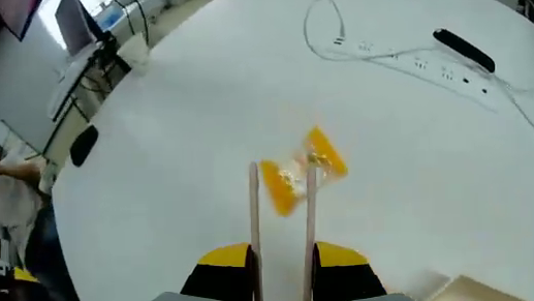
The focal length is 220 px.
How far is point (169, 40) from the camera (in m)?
0.474
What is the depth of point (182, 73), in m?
0.359
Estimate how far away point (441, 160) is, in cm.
17.6
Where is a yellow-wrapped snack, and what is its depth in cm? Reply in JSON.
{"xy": [285, 180], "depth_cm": 18.7}
